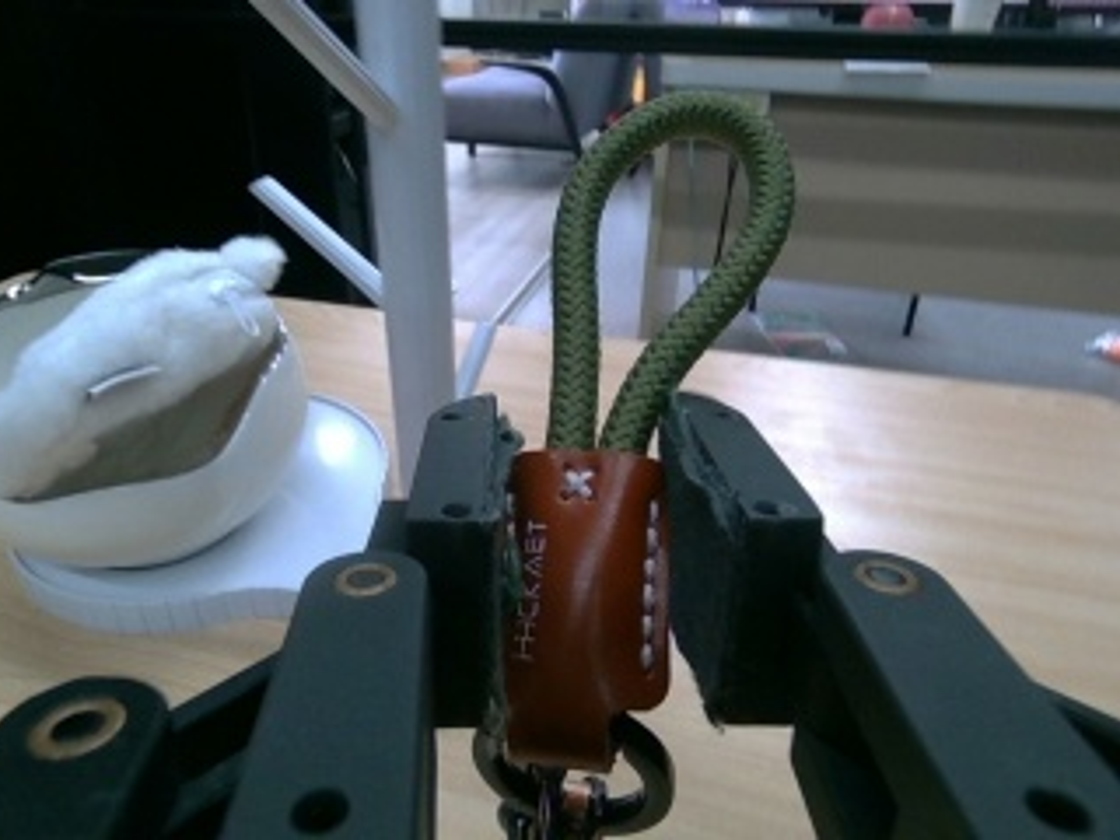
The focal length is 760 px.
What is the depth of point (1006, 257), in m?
1.40
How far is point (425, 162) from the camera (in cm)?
19.5
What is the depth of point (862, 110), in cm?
131.0
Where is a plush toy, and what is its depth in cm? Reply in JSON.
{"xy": [169, 327], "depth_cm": 24.8}
